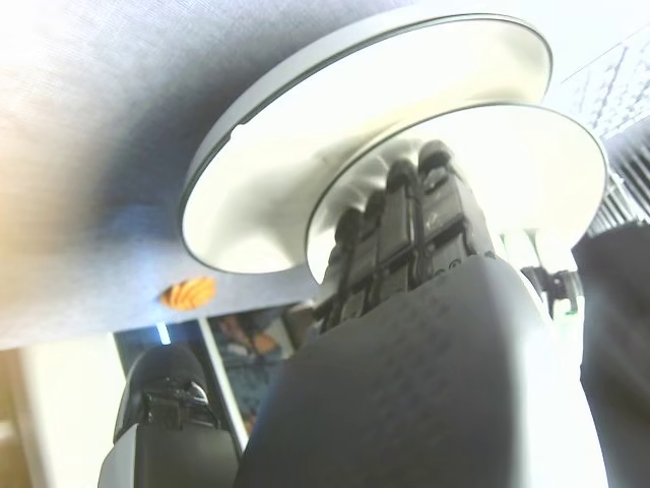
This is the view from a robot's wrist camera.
viewer distance to point (139, 104): 4.3 in
distant one of point (86, 250), point (17, 108): Point (86, 250)
point (147, 294) vs point (185, 32) closest: Point (185, 32)
camera depth of point (134, 309): 10.5 in
point (86, 250)–point (134, 309) distance: 4.5 in
